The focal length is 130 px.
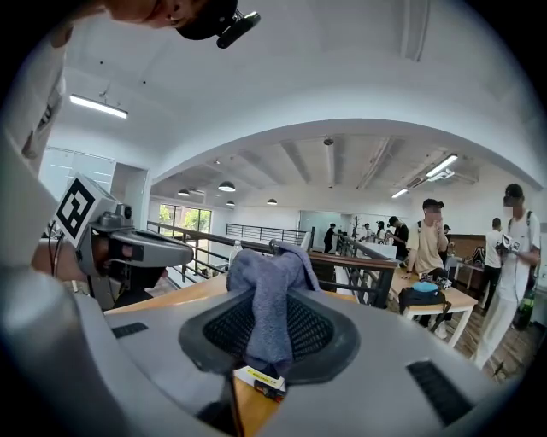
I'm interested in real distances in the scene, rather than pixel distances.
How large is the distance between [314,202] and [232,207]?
4.611 meters

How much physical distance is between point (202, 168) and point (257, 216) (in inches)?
141.73

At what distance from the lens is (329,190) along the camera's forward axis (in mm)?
5652

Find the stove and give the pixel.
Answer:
(259, 381)

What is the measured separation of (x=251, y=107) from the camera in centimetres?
129.3

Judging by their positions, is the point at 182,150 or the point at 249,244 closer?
the point at 249,244

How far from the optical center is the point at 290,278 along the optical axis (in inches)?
4.19

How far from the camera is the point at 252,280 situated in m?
0.099

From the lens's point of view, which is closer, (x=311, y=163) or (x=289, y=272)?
(x=289, y=272)

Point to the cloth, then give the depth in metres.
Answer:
(266,311), 0.083 metres

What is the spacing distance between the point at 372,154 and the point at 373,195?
2472mm

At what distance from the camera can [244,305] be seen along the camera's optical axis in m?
0.079

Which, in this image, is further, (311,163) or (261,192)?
(261,192)

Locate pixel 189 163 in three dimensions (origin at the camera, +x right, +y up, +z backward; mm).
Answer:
(-1446, 1043, -1875)

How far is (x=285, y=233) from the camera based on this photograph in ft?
21.211

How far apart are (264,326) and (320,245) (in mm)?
6398

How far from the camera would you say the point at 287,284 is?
9.9 centimetres

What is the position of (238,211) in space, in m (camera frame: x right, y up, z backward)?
(-1.973, 0.717, -7.245)

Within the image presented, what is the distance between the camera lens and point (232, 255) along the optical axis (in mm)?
716
